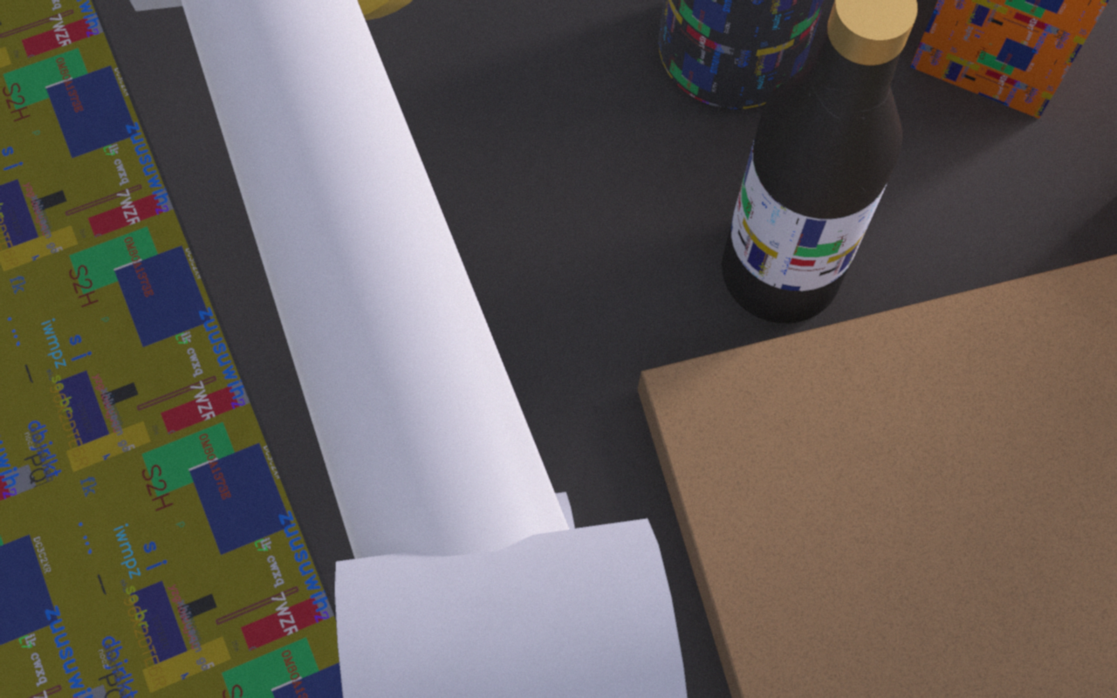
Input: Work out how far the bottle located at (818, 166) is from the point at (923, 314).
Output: approx. 14.4 centimetres
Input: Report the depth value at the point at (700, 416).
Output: approx. 75.5 centimetres
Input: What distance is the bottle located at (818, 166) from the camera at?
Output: approx. 66.4 centimetres
